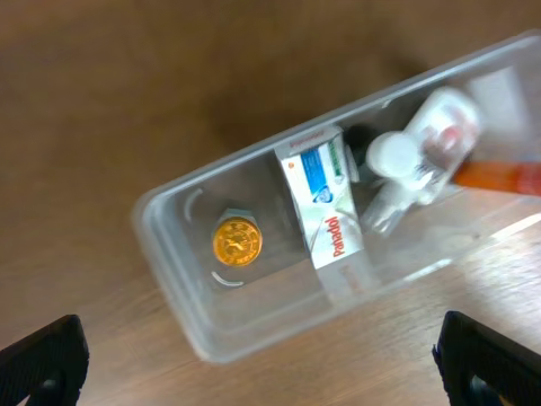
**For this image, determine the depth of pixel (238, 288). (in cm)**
~36 cm.

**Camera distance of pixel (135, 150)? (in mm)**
~332 mm.

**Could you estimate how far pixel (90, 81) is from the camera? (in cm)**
~32 cm.

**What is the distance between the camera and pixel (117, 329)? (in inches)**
~14 in.

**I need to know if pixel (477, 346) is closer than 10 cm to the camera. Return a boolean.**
True

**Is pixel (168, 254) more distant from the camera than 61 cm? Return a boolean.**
False

